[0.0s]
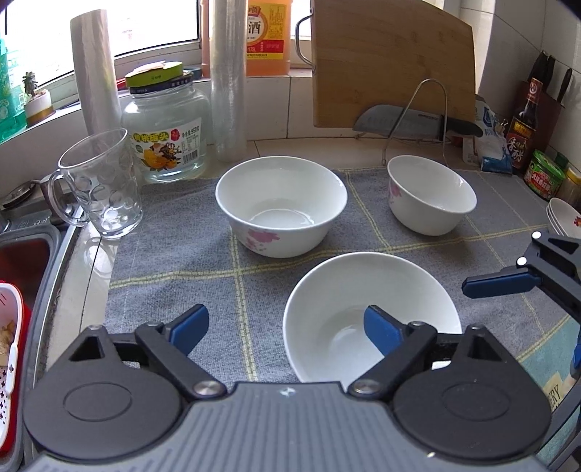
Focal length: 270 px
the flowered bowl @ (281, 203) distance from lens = 27.7 centimeters
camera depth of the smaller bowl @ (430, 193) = 30.7 centimeters
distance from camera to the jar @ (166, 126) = 26.4 centimeters
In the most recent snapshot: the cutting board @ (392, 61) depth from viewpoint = 31.6 centimeters
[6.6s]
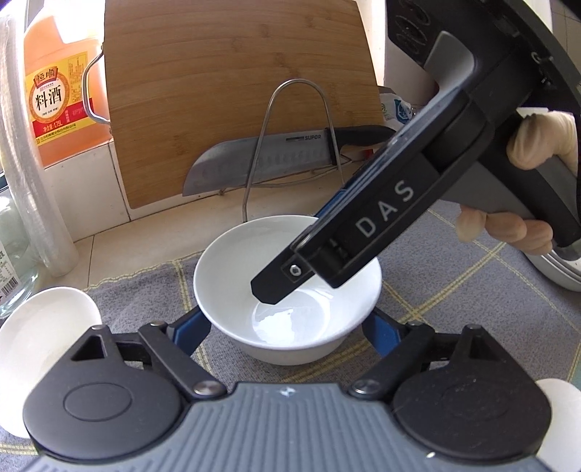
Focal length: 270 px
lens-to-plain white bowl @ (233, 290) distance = 17.6 centimeters
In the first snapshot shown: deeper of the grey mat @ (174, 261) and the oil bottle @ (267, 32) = the oil bottle
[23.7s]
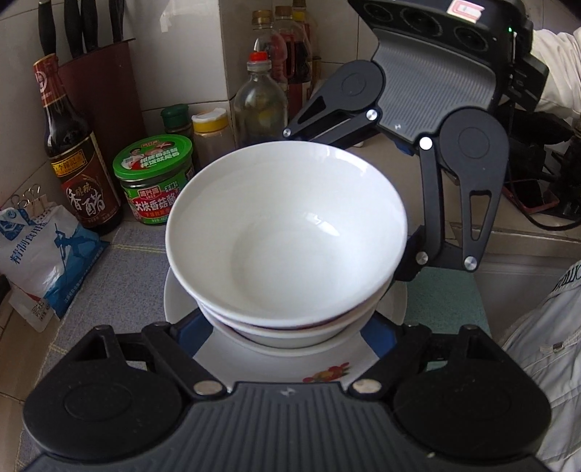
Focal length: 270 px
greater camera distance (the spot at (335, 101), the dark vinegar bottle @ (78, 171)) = the dark vinegar bottle @ (78, 171)
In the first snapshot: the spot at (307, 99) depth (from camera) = 39.2 centimeters
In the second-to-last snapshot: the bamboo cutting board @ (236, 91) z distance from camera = 24.4 centimeters
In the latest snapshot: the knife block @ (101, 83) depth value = 23.9 centimeters
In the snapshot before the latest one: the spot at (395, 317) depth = 18.9 centimeters
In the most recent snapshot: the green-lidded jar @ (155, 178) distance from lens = 26.7 centimeters
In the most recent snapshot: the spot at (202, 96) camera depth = 33.6 centimeters
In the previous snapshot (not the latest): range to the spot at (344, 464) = 3.3 centimeters
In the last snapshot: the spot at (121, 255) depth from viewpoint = 27.4 centimeters
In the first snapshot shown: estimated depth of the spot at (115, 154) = 19.8 centimeters
